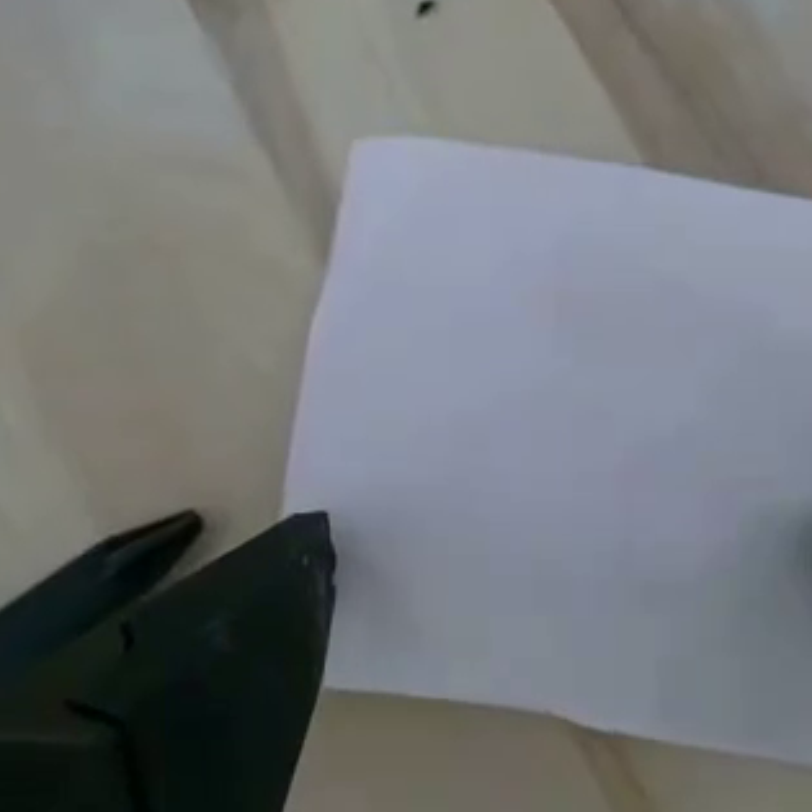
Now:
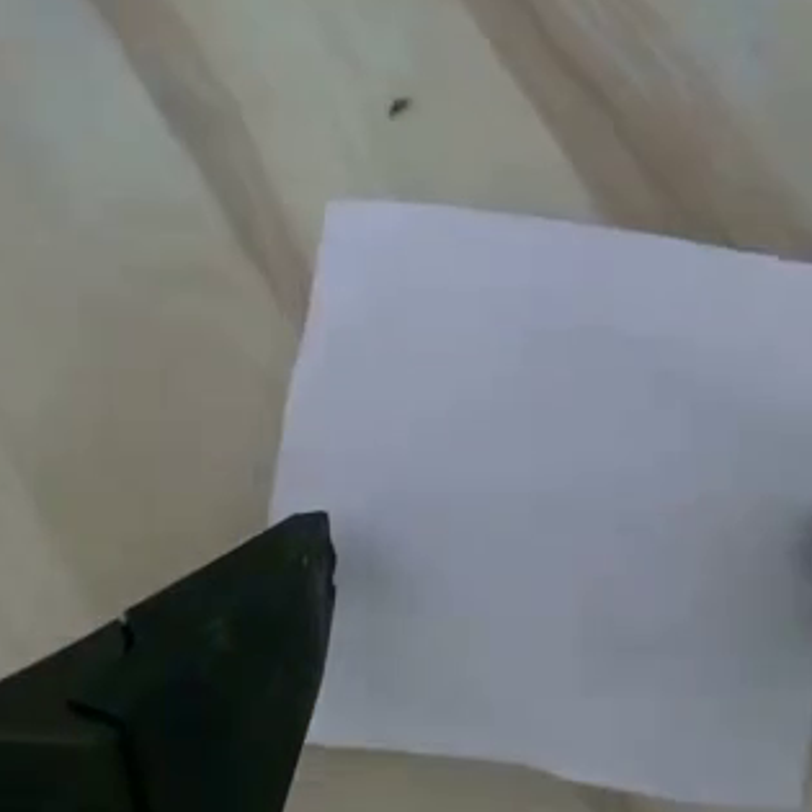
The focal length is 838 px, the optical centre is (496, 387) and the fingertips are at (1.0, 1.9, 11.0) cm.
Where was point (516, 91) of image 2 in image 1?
[547, 2]
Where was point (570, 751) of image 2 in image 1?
[589, 701]
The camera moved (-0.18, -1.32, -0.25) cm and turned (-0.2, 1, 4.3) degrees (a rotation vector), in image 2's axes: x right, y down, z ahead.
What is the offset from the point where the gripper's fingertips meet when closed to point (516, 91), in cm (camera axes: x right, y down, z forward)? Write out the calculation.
In image 1: (547, 2)
Lens distortion: small
Without the rotation = (547, 2) rotated by (0.2, -1, -4.3) degrees = (503, -4)
Parallax in y = -4 − 91 = -95 px
Pixels from centre = -4 − 387 = -391 px
Depth = (focal length × move down − pixels from centre × move ahead) ÷ parallax = (838 × (-1.32) − (-391) × (-0.25)) ÷ (-95) = (-1106.16 − 97.75) ÷ (-95) = -1203.91 ÷ (-95) = 12.7 cm
Right of the camera = (x − centre x) × depth ÷ focal length = (516 − 496) × 12.7 ÷ 838 = 0.3 cm
Down from the camera = (y − centre y) × depth ÷ focal length = (91 − 387) × 12.7 ÷ 838 = -4.5 cm
From the fingertips = (right, down, depth) − fingertips = (0.3, -4.5, 12.7) − (1.0, 1.9, 11.0) = (-0.7, -6.4, 1.7) cm
Between the fingers? no
